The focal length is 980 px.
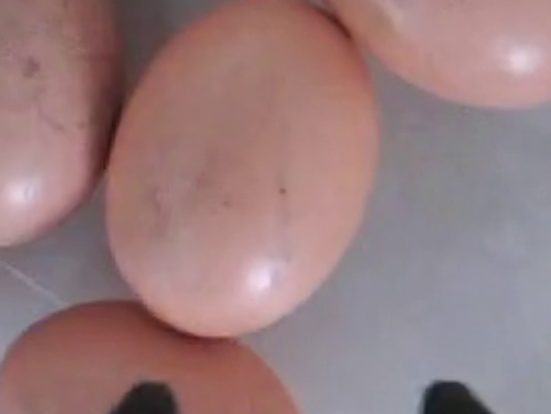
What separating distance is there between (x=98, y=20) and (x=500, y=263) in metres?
0.090

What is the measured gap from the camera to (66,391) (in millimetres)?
155

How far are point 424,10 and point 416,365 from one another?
0.285ft

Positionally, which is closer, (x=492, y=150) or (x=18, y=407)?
(x=18, y=407)

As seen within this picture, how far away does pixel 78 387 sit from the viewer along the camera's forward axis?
155 mm

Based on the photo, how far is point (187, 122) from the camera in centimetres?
14.5

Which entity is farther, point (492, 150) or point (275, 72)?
point (492, 150)

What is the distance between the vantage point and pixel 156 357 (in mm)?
160

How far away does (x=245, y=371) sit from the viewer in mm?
166

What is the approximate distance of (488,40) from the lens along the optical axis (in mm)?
134

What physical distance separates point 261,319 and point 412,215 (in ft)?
0.161

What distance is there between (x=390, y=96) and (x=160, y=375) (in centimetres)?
6.8

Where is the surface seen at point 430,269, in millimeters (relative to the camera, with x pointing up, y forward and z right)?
(-12, 193, 31)

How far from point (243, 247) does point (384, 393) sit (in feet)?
0.225

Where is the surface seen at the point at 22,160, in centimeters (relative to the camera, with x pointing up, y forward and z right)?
(0.7, 15.0, -3.8)

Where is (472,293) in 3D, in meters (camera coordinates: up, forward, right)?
(-0.017, 0.193, 0.039)

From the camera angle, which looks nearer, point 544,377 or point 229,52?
point 229,52

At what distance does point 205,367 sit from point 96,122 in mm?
44

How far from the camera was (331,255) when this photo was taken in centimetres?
15.3

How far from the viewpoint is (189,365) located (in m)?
0.161

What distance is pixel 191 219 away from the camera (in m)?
0.145
